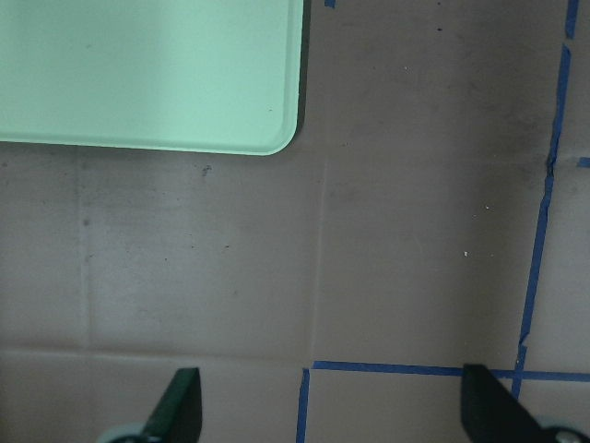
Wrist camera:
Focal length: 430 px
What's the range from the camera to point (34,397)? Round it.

19 inches

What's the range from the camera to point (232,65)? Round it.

17 inches

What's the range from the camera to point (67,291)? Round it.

18 inches

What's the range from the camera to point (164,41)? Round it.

17 inches

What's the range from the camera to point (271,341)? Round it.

19 inches

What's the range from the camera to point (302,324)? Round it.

18 inches

